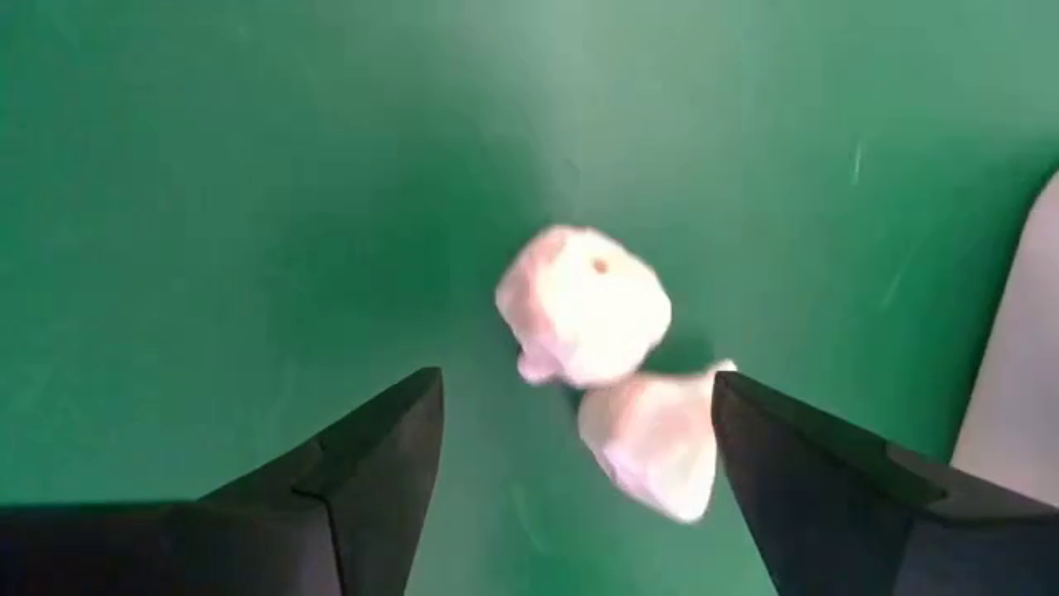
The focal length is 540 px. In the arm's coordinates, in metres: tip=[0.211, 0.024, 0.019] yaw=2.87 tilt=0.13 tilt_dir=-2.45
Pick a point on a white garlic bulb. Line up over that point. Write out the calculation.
White garlic bulb: at (583, 300)
Spot straight below the gripper: (579, 385)
Offset right in the image ~ 0.000 m
Offset up in the image ~ 0.019 m
Image right, in the arm's axes = (cos(yaw), sin(yaw)) = (cos(2.87), sin(2.87)) = (-0.963, 0.268)
Image up, in the arm's axes = (-sin(yaw), cos(yaw)) = (-0.268, -0.963)
Move = offset right * image right + offset up * image up = 0.000 * (-0.963, 0.268) + 0.019 * (-0.268, -0.963) = (-0.005, -0.018) m
Target = tip + move = (0.211, 0.024) + (-0.005, -0.018) = (0.206, 0.006) m
Length of the move = sqrt((-0.005)**2 + (-0.018)**2) = 0.019 m
Lined up before moving (within 0.02 m)? 0.019 < 0.02, so yes
